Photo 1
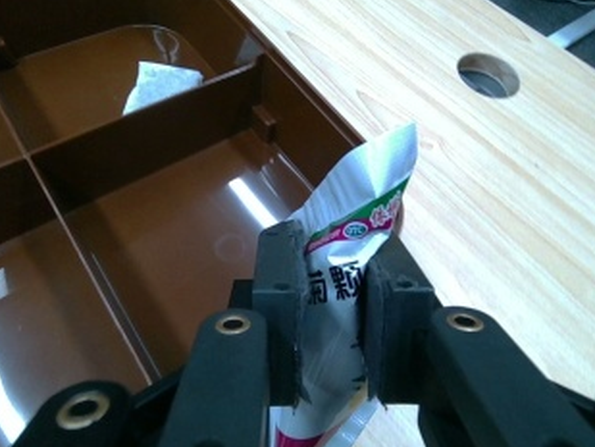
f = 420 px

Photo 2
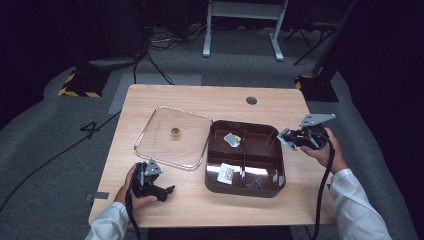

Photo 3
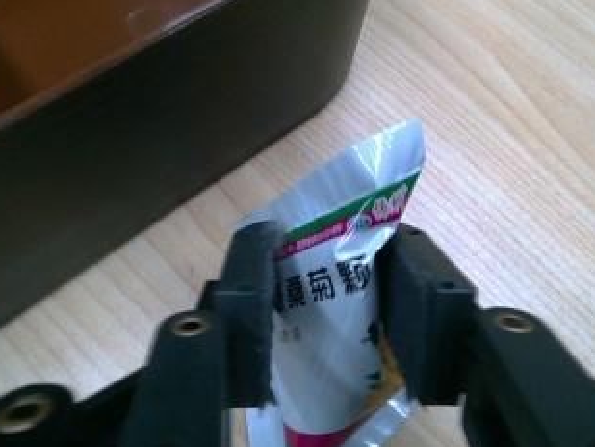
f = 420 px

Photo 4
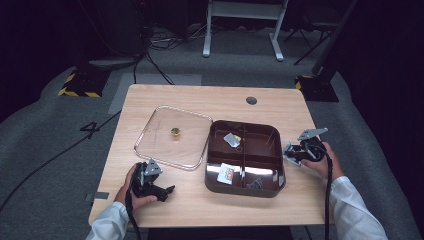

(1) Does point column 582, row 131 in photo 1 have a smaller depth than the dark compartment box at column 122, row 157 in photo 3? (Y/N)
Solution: N
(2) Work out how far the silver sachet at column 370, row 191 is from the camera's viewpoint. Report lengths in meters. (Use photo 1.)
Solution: 0.087
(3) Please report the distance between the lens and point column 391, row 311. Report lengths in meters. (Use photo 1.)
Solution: 0.074
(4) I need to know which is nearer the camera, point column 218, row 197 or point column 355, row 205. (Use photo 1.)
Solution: point column 355, row 205
